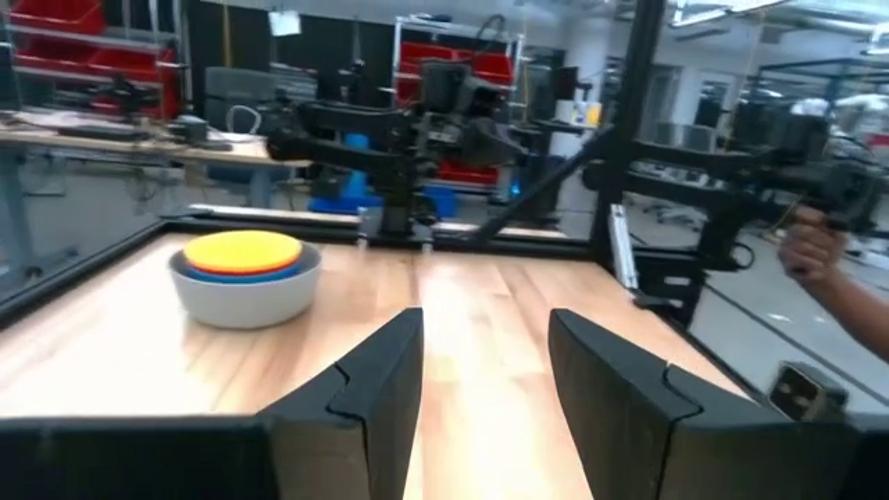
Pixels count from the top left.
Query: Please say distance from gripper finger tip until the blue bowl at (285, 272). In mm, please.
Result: 424 mm
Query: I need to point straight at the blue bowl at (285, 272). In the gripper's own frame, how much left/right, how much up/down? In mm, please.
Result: left by 189 mm, then down by 131 mm
